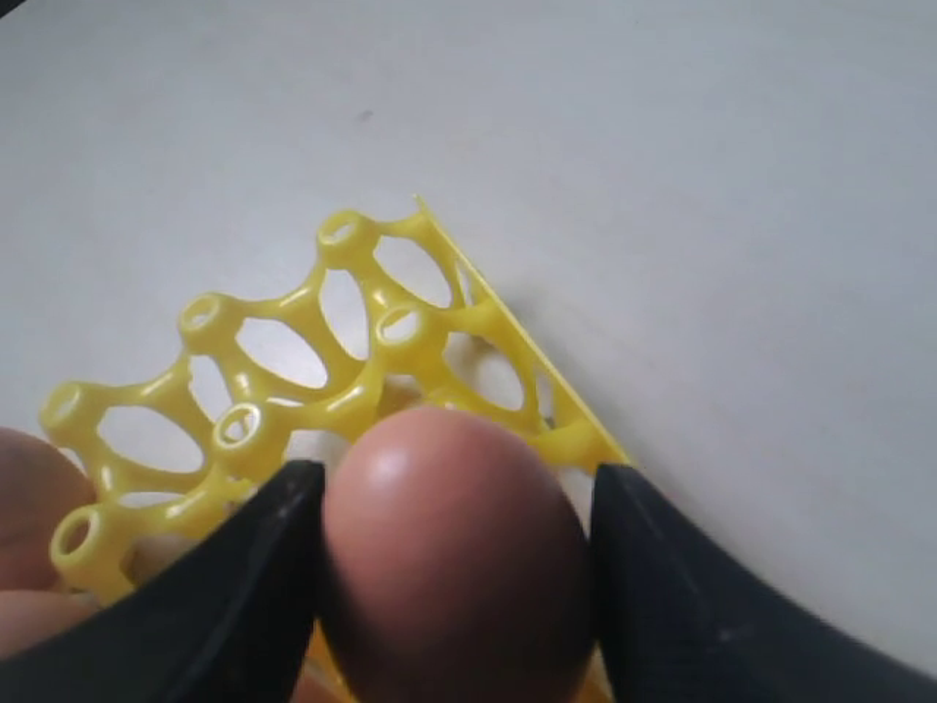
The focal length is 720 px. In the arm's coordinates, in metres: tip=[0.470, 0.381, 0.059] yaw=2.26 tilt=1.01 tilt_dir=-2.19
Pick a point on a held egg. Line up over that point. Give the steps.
Held egg: at (447, 549)
Going straight down, the gripper lands at: (463, 513)
Gap right in the picture ≈ 0.005 m, after correcting for the viewing angle (in raw pixels, the point is left of the landing spot)
Gap up in the picture ≈ -0.013 m
Picture right, in the arm's axes = (cos(yaw), sin(yaw)) = (cos(2.26), sin(2.26)) = (-0.636, 0.772)
Picture up, in the arm's axes = (-sin(yaw), cos(yaw)) = (-0.772, -0.636)
Move = gap right × picture right + gap up × picture up = 0.005 × (-0.636, 0.772) + (-0.013) × (-0.772, -0.636) = (0.007, 0.012) m
Goal = tip + move = (0.470, 0.381) + (0.007, 0.012) = (0.477, 0.393) m
Length of the move = √(0.007² + 0.012²) = 0.014 m
Lined up before moving (within 0.02 m)? 0.014 < 0.02, so yes
